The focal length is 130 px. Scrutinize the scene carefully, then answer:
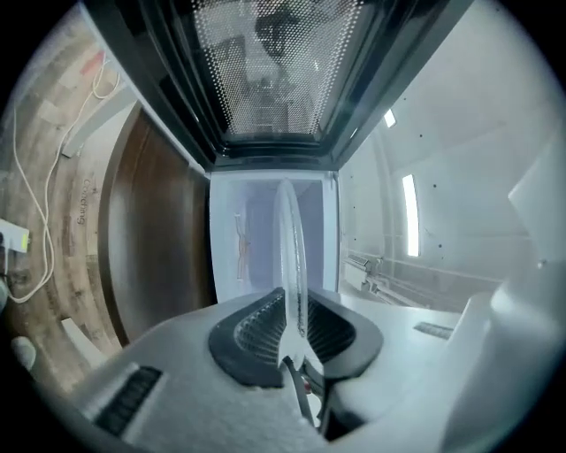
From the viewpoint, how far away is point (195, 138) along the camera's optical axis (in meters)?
0.128

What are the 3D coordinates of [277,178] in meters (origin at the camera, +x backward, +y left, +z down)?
(-0.229, 0.017, -0.082)

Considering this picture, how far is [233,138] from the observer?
0.510 ft

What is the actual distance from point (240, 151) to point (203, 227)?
0.498 ft

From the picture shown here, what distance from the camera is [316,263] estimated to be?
0.252m

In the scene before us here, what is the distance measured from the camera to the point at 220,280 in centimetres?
22.6

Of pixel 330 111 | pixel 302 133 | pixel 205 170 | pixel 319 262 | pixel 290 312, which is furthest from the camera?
pixel 319 262

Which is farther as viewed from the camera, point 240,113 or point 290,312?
point 240,113

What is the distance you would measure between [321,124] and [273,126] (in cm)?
5.9

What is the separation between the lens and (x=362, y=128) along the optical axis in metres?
0.122

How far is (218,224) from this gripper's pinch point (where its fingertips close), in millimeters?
181

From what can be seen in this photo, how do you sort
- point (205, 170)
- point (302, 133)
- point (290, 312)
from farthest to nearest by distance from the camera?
point (205, 170) > point (302, 133) > point (290, 312)

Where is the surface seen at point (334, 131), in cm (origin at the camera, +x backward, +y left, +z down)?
(-14.0, -5.9, -11.4)

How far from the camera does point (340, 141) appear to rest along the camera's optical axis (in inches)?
5.89

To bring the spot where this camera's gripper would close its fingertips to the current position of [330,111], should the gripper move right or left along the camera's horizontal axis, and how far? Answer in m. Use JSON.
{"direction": "right", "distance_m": 0.040}

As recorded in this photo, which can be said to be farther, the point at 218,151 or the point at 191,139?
the point at 218,151

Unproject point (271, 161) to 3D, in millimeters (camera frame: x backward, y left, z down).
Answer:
(-197, 23, -99)

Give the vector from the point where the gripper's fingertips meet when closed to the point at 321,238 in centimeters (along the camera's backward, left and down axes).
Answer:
(-13.0, -5.5, -2.7)

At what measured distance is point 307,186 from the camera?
253 millimetres

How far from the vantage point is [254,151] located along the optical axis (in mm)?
179

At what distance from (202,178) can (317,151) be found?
0.202 m

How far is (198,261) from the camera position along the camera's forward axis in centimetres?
21.0

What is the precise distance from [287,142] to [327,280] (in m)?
0.243

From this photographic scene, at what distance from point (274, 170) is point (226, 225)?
0.132m

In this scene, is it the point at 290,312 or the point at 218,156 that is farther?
the point at 218,156

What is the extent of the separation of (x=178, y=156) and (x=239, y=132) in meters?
0.096
